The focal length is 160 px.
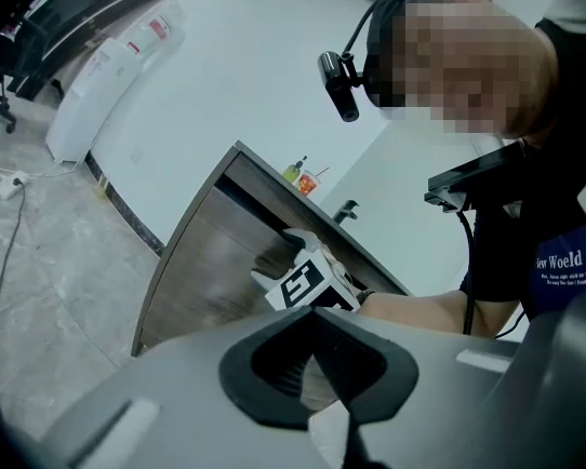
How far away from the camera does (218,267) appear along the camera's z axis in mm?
333

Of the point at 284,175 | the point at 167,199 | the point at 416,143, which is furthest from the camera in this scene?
the point at 416,143

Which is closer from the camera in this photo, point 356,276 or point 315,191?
point 356,276

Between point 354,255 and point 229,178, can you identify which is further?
point 354,255

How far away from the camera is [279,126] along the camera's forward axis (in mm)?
787

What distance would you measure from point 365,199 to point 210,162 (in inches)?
38.80

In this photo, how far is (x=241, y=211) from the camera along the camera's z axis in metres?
0.31

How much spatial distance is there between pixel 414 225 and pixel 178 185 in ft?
5.40

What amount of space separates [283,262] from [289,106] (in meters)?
0.88

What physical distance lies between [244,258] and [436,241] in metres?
1.58

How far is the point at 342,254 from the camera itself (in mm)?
355

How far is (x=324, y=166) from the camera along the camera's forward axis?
0.83 m

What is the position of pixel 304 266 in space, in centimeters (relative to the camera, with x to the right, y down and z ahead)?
(1.4, 4.2, 21.0)

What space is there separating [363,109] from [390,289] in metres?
1.00

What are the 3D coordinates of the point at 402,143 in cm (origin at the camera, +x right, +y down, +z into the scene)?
(80.7, -68.7, 95.4)

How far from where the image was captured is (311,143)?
80.9cm

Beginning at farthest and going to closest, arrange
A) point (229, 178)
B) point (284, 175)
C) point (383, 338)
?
point (284, 175)
point (229, 178)
point (383, 338)

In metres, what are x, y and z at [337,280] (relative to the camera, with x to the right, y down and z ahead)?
(0.049, 0.052, 0.175)

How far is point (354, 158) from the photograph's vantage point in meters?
0.83

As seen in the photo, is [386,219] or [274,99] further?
[386,219]

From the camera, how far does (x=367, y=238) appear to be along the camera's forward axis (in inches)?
42.75

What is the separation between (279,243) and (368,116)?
984 mm

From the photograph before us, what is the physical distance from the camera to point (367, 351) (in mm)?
60
